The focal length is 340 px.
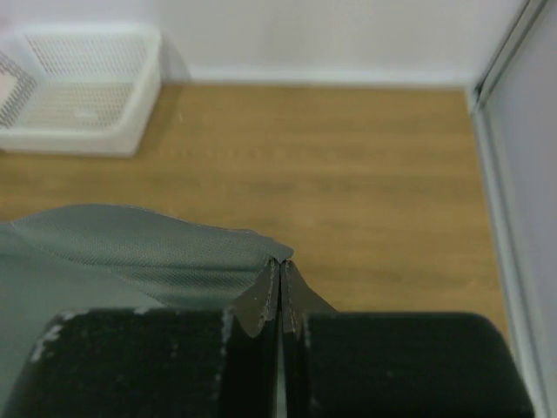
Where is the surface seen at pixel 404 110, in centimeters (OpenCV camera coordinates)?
(22.0, -15.4, 60.8)

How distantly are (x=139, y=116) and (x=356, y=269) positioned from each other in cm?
45.3

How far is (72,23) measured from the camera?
0.684 metres

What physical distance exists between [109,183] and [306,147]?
349mm

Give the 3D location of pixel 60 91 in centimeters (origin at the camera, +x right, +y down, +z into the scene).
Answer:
(-44.6, -21.0, 69.0)

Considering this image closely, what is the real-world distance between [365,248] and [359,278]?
4.6 centimetres

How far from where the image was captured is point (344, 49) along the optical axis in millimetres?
664

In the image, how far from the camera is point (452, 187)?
1.773 feet

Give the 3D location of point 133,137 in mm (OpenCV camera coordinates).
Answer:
(-259, -105, 602)

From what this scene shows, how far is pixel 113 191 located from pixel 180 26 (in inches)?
13.30

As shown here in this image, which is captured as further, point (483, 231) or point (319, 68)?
point (319, 68)

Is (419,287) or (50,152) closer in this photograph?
(419,287)

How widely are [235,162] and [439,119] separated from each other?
1.189ft

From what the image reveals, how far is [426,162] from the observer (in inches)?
22.10

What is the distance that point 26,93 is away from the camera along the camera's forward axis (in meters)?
0.696

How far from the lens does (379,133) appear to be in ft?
1.941

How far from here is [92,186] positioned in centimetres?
59.2

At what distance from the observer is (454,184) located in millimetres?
542

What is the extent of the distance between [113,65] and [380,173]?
1.949ft

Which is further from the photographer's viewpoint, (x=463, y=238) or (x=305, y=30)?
(x=305, y=30)

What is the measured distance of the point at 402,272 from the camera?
19.40 inches
